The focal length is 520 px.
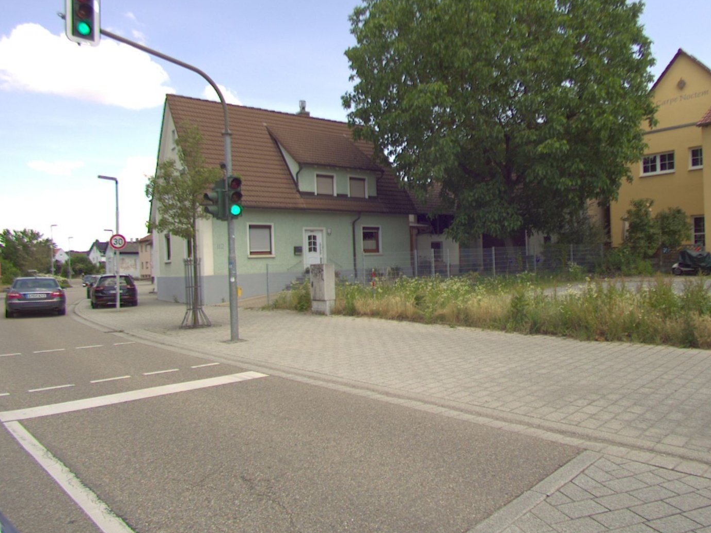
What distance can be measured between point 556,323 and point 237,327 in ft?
26.0

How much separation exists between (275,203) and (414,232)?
40.3 feet

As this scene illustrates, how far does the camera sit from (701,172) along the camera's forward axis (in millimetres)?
27011

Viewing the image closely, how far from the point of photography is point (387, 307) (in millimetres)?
14379

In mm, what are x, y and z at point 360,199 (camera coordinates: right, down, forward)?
(278, -3372, 26728)

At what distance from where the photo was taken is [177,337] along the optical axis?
40.2 ft

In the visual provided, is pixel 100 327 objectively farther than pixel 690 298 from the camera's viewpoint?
Yes

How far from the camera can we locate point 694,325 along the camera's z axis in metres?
8.09

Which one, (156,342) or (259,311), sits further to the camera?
(259,311)

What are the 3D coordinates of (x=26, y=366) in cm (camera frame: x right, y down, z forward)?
(-527, 157, 876)

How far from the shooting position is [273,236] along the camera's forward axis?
24.2 meters

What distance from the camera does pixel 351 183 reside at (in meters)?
26.7

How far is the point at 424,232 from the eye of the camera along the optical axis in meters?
34.3

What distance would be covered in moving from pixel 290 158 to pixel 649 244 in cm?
1764

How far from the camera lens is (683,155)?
1088 inches

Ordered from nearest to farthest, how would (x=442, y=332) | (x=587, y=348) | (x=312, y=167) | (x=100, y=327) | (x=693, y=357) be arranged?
(x=693, y=357) → (x=587, y=348) → (x=442, y=332) → (x=100, y=327) → (x=312, y=167)

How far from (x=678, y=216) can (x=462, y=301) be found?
48.9 ft

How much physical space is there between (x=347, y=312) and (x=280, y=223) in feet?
33.0

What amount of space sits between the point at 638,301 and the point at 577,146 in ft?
43.8

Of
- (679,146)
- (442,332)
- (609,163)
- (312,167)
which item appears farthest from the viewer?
(679,146)

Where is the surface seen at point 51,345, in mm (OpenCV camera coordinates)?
(-6342, 1617, 11364)

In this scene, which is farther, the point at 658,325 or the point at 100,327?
the point at 100,327

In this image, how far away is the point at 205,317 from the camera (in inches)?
664
